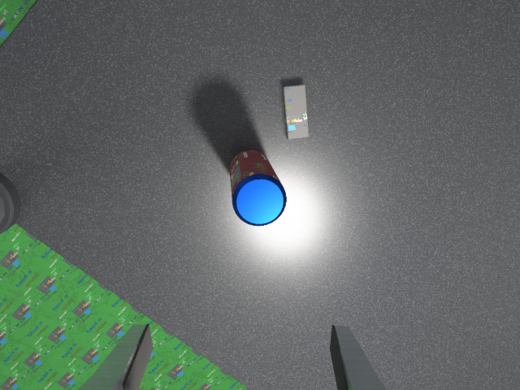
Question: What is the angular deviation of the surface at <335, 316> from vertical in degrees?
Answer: 90 degrees.

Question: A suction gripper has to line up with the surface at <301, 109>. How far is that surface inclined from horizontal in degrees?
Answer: 0 degrees.

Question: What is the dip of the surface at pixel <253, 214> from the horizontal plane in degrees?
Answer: 0 degrees.

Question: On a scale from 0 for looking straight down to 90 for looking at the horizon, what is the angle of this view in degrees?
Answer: 18 degrees.

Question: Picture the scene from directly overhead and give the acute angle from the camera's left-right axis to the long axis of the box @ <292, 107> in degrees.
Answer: 84 degrees.

